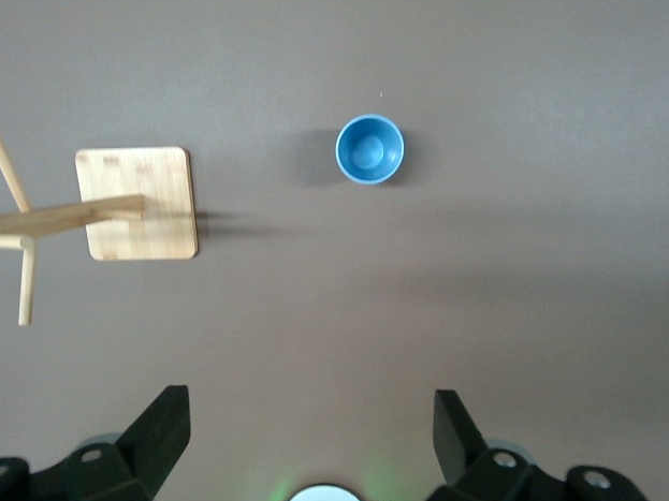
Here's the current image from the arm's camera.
Point column 640, row 150 is at a depth of fifty-eight centimetres.
The estimated distance from point column 117, row 78 to point column 220, row 269 is thirty centimetres.
The range from the camera to point column 117, row 78 is fifty-eight centimetres.
Point column 125, row 312 sits sixty-five centimetres from the camera.
